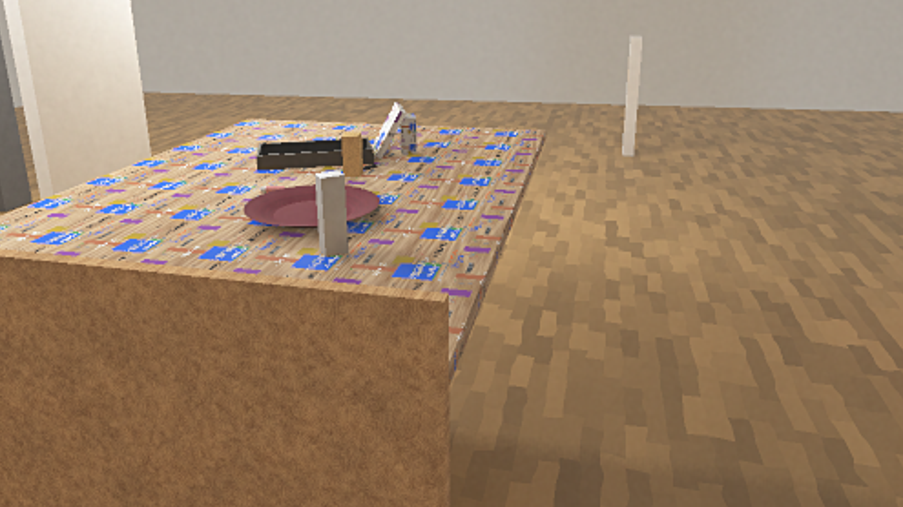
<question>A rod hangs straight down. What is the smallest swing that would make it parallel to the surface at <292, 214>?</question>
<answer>88 degrees</answer>
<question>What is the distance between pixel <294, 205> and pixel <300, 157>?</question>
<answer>0.298 metres</answer>
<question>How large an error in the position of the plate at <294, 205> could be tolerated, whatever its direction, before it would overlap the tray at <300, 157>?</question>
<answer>0.221 metres</answer>
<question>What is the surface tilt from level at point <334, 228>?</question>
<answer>89 degrees</answer>
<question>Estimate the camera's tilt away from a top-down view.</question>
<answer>68 degrees</answer>
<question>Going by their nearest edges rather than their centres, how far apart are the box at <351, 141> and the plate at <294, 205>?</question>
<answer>0.129 metres</answer>
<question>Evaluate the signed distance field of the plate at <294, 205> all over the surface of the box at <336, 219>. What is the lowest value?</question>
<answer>0.060 metres</answer>
